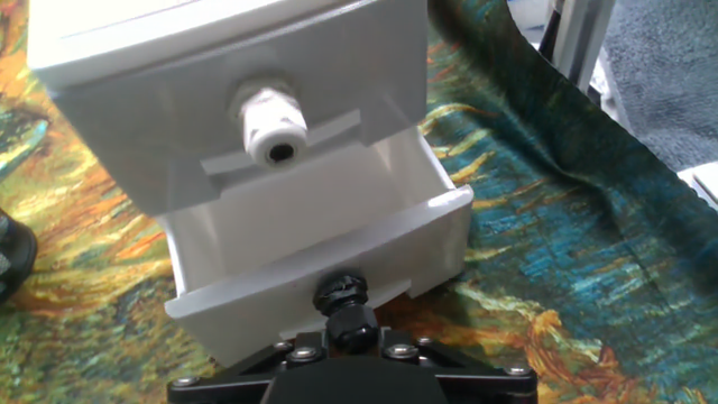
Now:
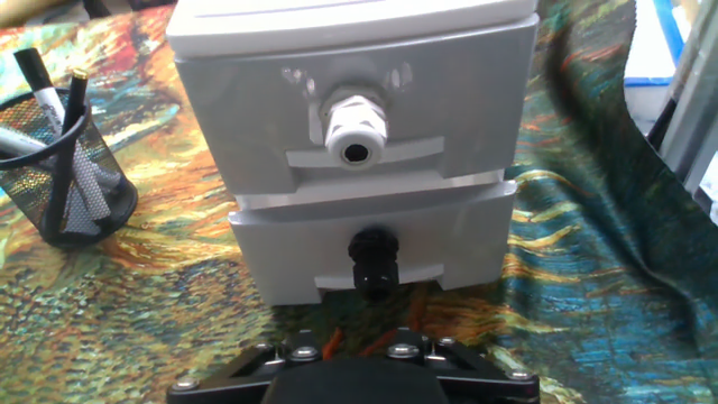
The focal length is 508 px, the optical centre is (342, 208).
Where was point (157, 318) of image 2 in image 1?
[108, 359]
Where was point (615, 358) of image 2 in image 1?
[557, 261]
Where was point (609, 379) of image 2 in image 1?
[558, 282]
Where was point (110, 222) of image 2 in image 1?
[14, 274]
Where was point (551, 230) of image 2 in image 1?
[469, 160]
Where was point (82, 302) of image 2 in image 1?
[15, 370]
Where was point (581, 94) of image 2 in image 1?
[466, 19]
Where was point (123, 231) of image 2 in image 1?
[34, 279]
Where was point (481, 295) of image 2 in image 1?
hidden
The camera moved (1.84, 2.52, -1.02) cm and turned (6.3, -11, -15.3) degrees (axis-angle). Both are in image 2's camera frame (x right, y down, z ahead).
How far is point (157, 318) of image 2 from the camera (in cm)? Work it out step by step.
Same point in image 1: (108, 359)
Lens distortion: too large to triangulate
Estimated depth ≈ 37.2 cm
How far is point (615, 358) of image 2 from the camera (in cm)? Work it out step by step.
Same point in image 1: (557, 261)
Lens distortion: small
Corrected for the turn = (557, 261) rotated by (-6.3, 11, 15.3) degrees = (657, 404)
Disparity in y = 404 - 358 = 46 px
Pixels from centre = 404 - 208 = 196 px
Depth = (focal length · move down - pixels from centre · move ahead) / disparity = (508 · 2.52 - 196 · (-1.02)) / 46 = (1280.16 - (-199.92)) / 46 = 1480.08 / 46 = 32.2 cm
